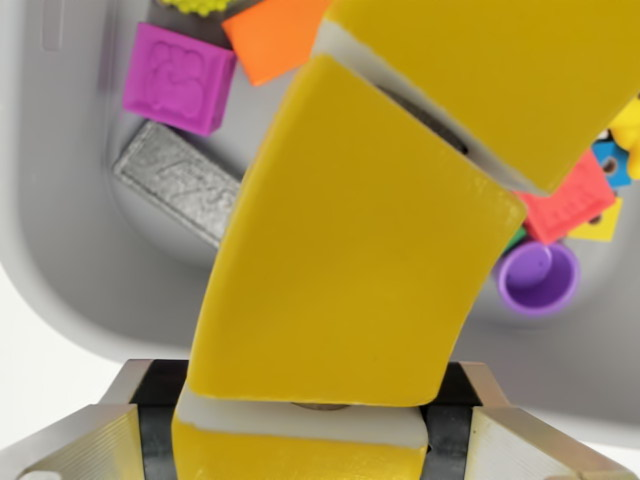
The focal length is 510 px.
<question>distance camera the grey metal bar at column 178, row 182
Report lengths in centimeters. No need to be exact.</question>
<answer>around 36 cm</answer>
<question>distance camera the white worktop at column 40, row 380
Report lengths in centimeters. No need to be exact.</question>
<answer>around 43 cm</answer>
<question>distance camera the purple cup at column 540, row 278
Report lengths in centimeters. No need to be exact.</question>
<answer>around 41 cm</answer>
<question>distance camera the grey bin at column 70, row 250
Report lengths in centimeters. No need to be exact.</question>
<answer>around 31 cm</answer>
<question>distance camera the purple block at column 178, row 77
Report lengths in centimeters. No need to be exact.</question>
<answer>around 31 cm</answer>
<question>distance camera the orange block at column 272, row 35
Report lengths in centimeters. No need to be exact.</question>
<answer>around 34 cm</answer>
